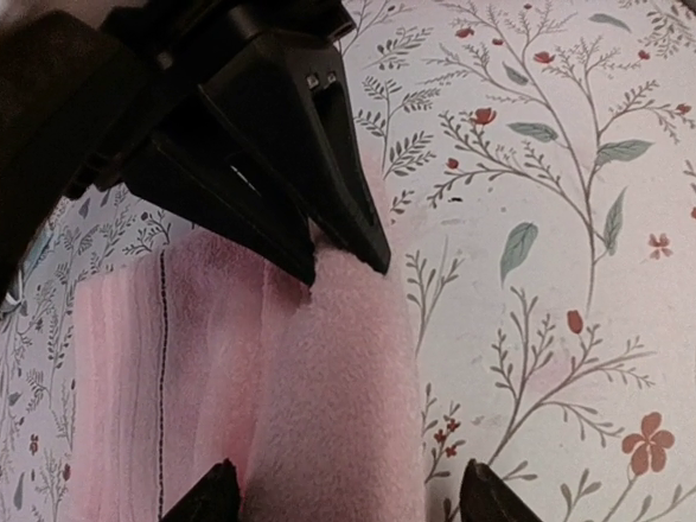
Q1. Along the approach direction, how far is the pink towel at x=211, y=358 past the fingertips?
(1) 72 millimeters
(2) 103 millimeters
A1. (1) 72 millimeters

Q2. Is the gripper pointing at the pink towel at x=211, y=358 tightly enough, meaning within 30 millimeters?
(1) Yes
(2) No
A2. (2) No

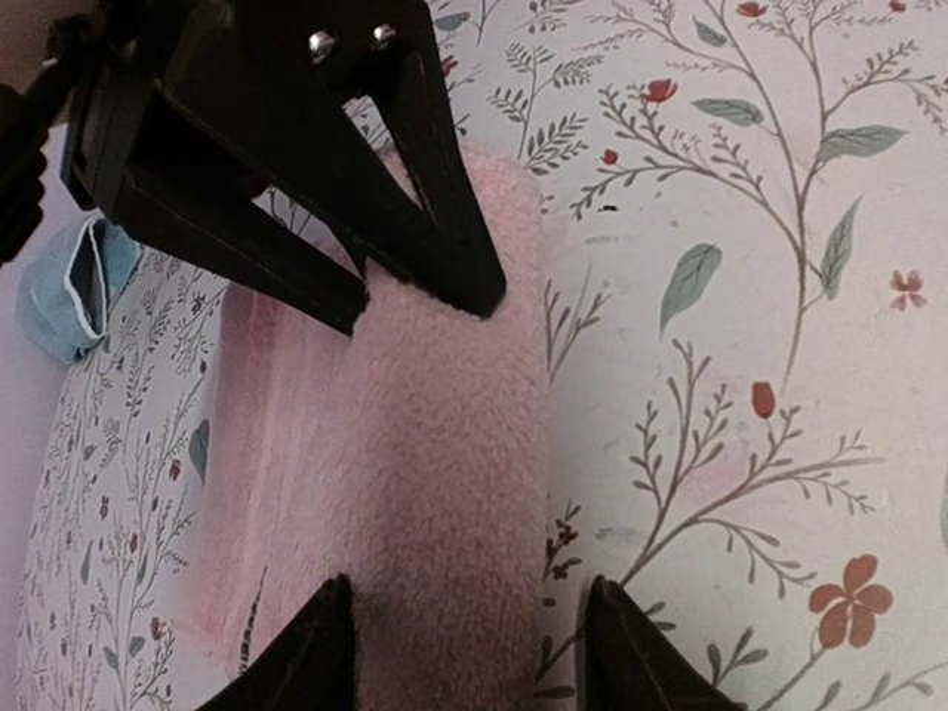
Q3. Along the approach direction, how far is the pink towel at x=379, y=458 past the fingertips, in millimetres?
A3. 12 millimeters

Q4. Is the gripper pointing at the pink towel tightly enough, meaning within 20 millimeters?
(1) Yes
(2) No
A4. (2) No

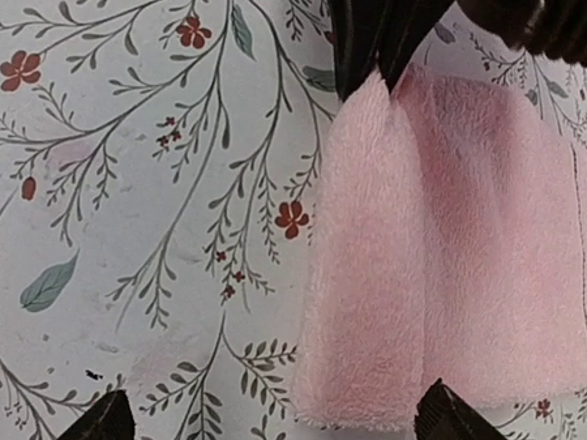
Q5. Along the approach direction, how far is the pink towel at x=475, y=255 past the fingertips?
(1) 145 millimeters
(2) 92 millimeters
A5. (2) 92 millimeters

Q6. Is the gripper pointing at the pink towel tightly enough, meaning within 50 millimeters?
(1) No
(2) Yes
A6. (1) No

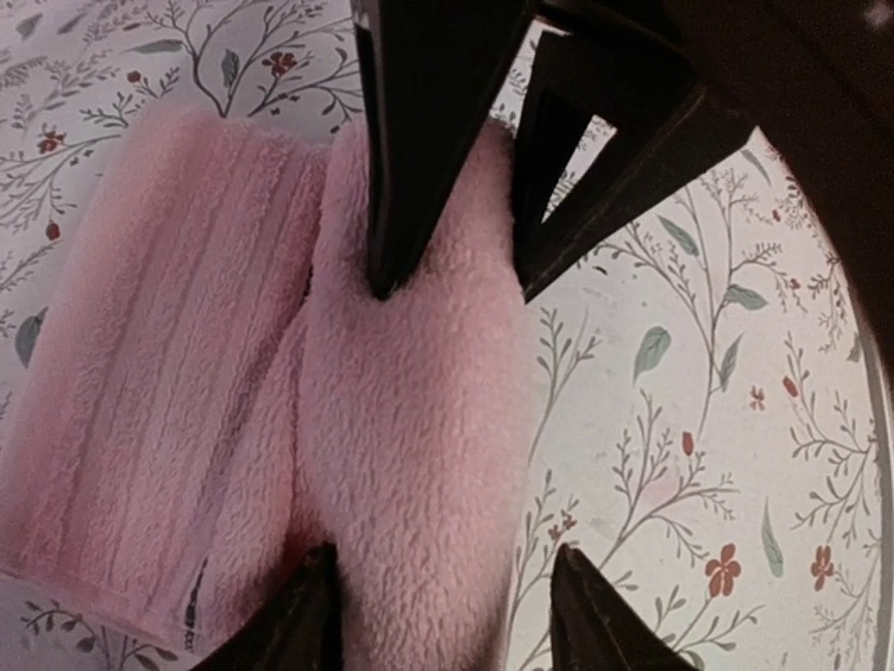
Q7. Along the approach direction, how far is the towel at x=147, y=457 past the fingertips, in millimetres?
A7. 13 millimeters

